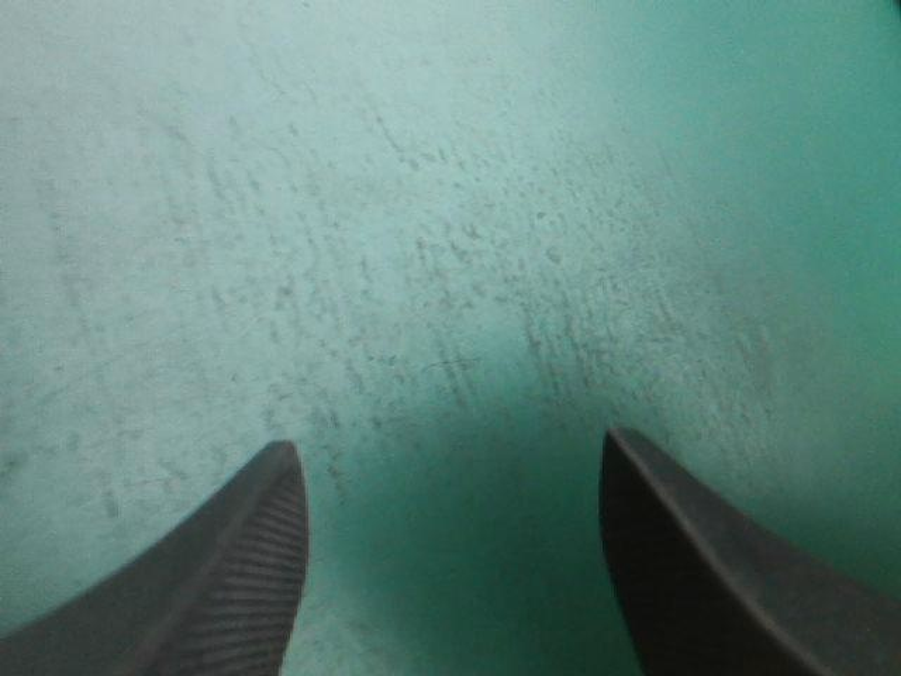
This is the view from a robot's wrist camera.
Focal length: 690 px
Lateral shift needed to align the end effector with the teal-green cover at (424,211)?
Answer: left by 10 mm
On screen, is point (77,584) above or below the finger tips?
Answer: below
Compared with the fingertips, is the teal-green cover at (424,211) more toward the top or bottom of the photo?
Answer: top
